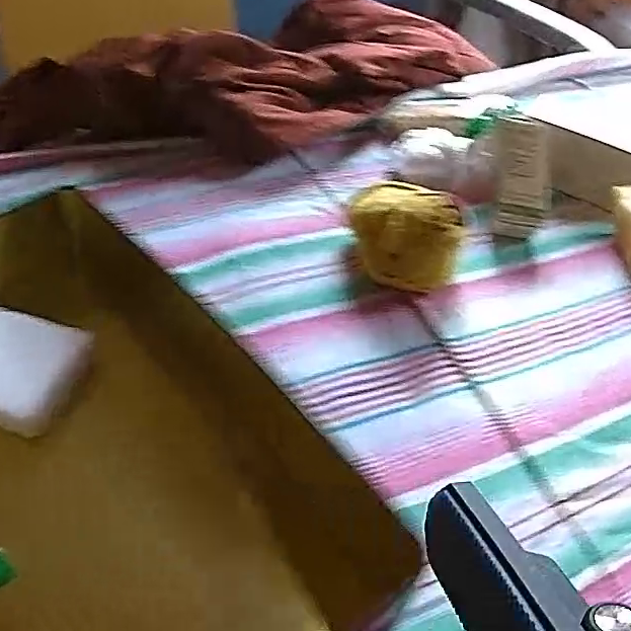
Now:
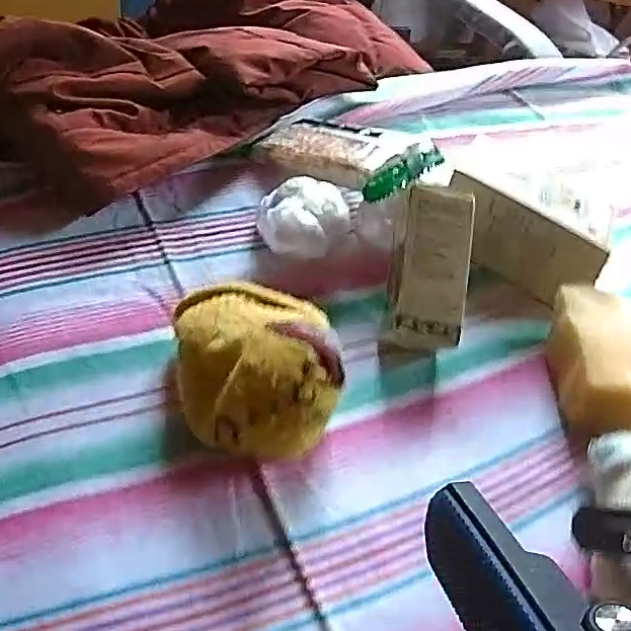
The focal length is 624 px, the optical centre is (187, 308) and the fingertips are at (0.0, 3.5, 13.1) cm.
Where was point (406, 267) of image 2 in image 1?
[501, 172]
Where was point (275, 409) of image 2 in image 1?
[426, 237]
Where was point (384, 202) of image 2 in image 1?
[481, 139]
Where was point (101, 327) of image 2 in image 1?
[291, 229]
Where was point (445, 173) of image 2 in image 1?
[521, 116]
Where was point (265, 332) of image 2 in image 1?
[413, 197]
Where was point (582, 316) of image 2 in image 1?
out of view
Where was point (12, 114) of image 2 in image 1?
[200, 97]
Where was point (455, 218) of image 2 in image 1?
[531, 138]
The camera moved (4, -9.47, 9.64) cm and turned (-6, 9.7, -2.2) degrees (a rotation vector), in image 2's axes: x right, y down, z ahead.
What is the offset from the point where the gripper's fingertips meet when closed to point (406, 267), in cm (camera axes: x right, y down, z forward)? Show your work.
Match in image 1: (501, 172)
Lens distortion: too large to triangulate
Depth ~ 25.7 cm
Right of the camera ~ 9.5 cm
Down from the camera ~ -1.8 cm
From the fingertips = (right, down, depth) - fingertips = (9.5, -1.8, 25.7) - (0.0, 3.5, 13.1) = (9.5, -5.3, 12.6) cm
Between the fingers? no
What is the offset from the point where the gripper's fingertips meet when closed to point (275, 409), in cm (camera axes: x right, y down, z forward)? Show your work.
Match in image 1: (426, 237)
Lens distortion: large, but it has little effect on this depth
Without the rotation = (426, 237) rotated by (6, -9.7, 2.2) degrees = (318, 182)
Parallax in y = 182 - 409 = -227 px
Pixels from centre = 182 - 308 = -126 px
Depth = (focal length * move down - pixels from centre * move ahead) / parallax = (624 * (-9.47) - (-126) * 9.64) / (-227) = (-5909.28 - (-1214.64)) / (-227) = -4694.64 / (-227) = 20.7 cm
Right of the camera = (x - centre x) * depth / focal length = (275 - 187) * 20.7 / 624 = 2.9 cm
Down from the camera = (y - centre y) * depth / focal length = (409 - 308) * 20.7 / 624 = 3.4 cm
From the fingertips = (right, down, depth) - fingertips = (2.9, 3.4, 20.7) - (0.0, 3.5, 13.1) = (2.9, -0.1, 7.6) cm
Between the fingers? no
